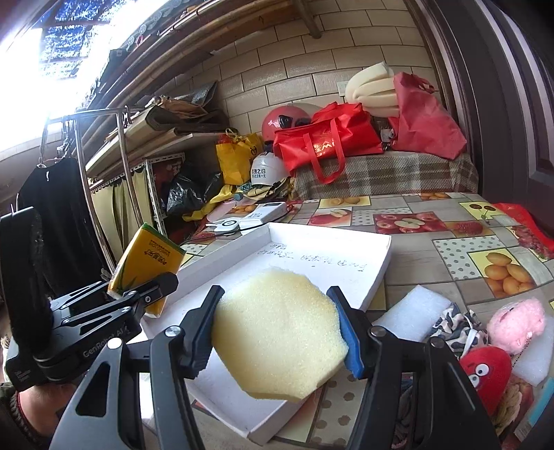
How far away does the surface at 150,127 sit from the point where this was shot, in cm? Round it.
It's roughly 68cm from the lens.
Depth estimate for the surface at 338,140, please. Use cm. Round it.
It's roughly 66cm from the lens.
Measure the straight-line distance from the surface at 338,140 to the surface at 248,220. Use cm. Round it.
Straight line: 43cm.
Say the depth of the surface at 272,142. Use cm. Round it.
Its depth is about 90cm.
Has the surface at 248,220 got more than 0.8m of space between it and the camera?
No
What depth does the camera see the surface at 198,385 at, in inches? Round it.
Estimated at 6in.
